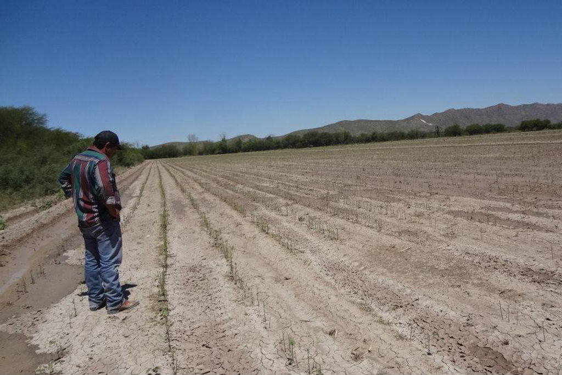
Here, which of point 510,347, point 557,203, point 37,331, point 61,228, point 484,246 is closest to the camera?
point 510,347

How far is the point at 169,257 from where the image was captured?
6.20 m

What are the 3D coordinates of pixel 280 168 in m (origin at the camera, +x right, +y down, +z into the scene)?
(-0.06, -1.42, 25.42)

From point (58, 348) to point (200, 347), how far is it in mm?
1505

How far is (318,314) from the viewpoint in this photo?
378cm

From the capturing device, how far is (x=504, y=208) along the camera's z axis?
758cm

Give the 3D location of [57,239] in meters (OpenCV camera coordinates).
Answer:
(-5.73, 1.32, 8.59)

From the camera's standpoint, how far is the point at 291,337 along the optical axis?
3338mm

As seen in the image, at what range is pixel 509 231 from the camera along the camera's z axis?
6.02m

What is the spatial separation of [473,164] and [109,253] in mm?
16893

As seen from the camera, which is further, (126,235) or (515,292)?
(126,235)

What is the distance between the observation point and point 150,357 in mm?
3186

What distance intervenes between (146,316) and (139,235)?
444 cm

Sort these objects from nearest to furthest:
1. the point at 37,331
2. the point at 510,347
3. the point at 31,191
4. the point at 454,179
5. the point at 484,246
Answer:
the point at 510,347
the point at 37,331
the point at 484,246
the point at 454,179
the point at 31,191

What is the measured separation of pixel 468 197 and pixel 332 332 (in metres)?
7.46

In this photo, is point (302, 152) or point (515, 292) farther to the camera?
point (302, 152)

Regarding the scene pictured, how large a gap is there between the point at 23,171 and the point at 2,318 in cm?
1757

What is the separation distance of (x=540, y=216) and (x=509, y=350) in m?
5.05

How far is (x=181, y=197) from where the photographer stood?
567 inches

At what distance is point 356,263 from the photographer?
518cm

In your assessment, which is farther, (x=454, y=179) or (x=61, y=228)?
(x=454, y=179)

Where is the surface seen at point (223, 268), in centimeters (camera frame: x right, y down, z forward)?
(-93, 130, 541)

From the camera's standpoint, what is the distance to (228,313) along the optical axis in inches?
155
